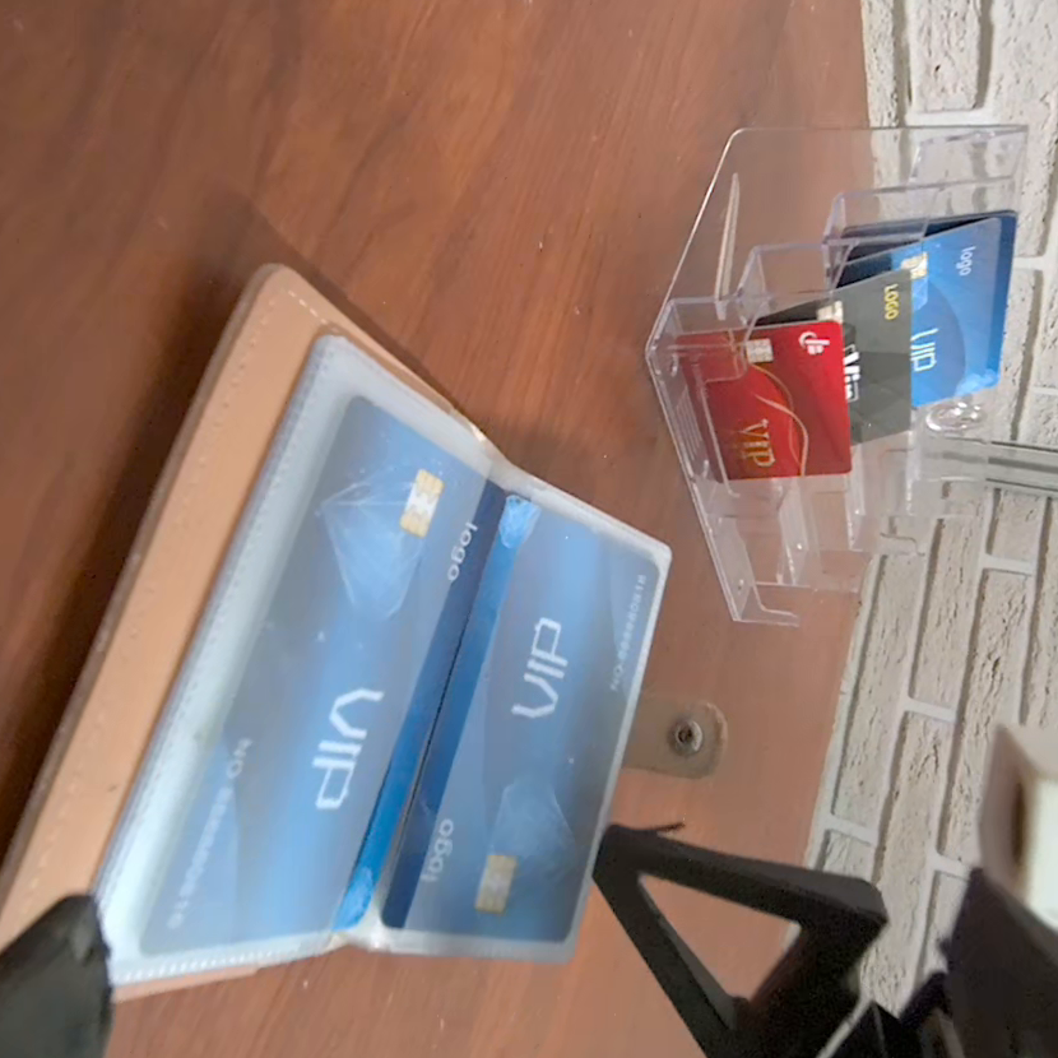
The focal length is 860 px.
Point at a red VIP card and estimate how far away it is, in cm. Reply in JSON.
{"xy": [779, 414], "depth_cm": 31.8}
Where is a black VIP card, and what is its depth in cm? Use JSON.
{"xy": [873, 307], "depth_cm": 29.6}
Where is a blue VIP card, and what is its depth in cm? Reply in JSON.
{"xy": [355, 637], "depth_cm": 15.5}
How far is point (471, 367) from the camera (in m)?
0.20
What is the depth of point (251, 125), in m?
0.14
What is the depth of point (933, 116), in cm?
57.0
